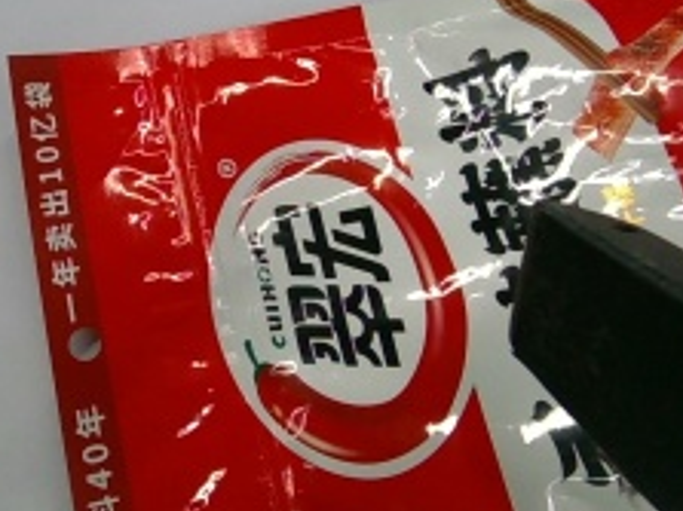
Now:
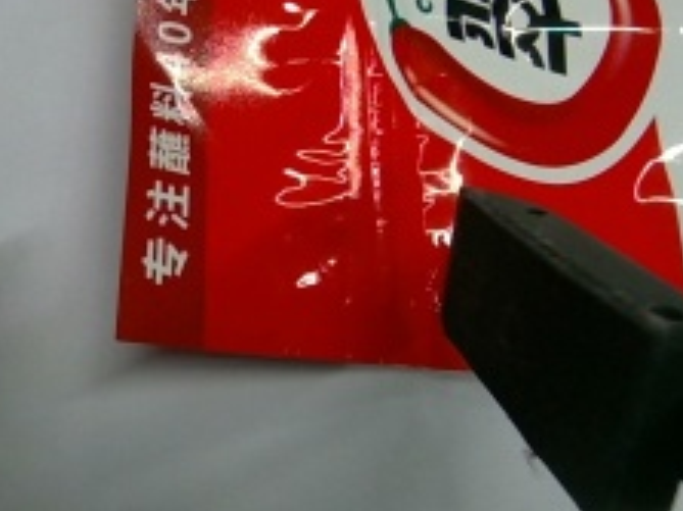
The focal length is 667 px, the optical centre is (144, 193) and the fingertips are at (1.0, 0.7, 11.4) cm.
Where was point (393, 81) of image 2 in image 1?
[262, 422]
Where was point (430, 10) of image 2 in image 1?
[284, 344]
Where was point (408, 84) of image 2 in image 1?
[276, 419]
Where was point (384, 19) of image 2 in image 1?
[248, 372]
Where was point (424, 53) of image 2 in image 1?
[283, 391]
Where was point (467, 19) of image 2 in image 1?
[314, 341]
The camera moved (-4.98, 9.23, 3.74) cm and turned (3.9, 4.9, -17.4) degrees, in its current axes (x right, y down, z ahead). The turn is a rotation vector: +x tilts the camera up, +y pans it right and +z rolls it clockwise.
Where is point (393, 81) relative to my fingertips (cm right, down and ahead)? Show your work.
Same point in image 1: (262, 422)
Lens distortion: small
Corrected for the turn = (262, 422) rotated by (-3.9, -4.9, 17.4) degrees = (125, 489)
Disparity in y = 489 - 81 = 408 px
Pixels from centre = 489 - 193 = 296 px
Depth = (focal length * move down - pixels from centre * move ahead) / disparity = (667 * 9.23 - 296 * 3.74) / 408 = (6156.41 - 1107.04) / 408 = 5049.37 / 408 = 12.4 cm
Right of the camera = (x - centre x) * depth / focal length = (393 - 144) * 12.4 / 667 = 4.6 cm
Down from the camera = (y - centre y) * depth / focal length = (81 - 193) * 12.4 / 667 = -2.1 cm
From the fingertips = (right, down, depth) - fingertips = (4.6, -2.1, 12.4) - (1.0, 0.7, 11.4) = (3.6, -2.8, 1.0) cm
If I closed now, would that point be between the fingertips? no
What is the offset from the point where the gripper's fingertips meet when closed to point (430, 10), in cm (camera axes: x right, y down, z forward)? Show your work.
Same point in image 1: (284, 344)
Lens distortion: small
Corrected for the turn = (284, 344) rotated by (-3.9, -4.9, 17.4) degrees = (170, 417)
Disparity in y = 417 - 10 = 407 px
Pixels from centre = 417 - 193 = 224 px
Depth = (focal length * move down - pixels from centre * move ahead) / disparity = (667 * 9.23 - 224 * 3.74) / 407 = (6156.41 - 837.76) / 407 = 5318.65 / 407 = 13.1 cm
Right of the camera = (x - centre x) * depth / focal length = (430 - 144) * 13.1 / 667 = 5.6 cm
Down from the camera = (y - centre y) * depth / focal length = (10 - 193) * 13.1 / 667 = -3.6 cm
From the fingertips = (right, down, depth) - fingertips = (5.6, -3.6, 13.1) - (1.0, 0.7, 11.4) = (4.6, -4.3, 1.7) cm
If I closed now, would that point be between the fingertips? no
